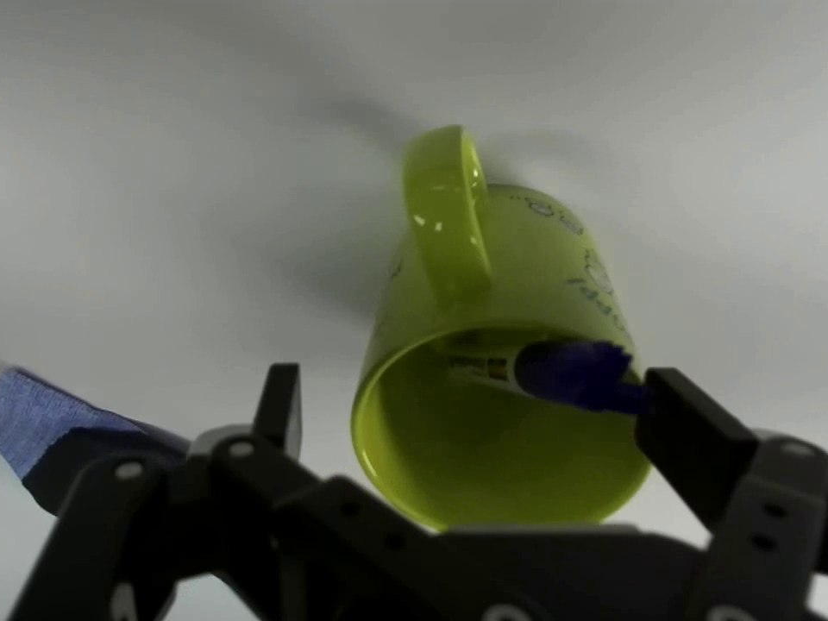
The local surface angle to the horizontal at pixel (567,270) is 87 deg.
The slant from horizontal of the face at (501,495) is 90 deg.
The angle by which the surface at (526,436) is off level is 86 deg.
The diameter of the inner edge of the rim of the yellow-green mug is 8.0 cm.
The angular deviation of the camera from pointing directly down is 34 deg.
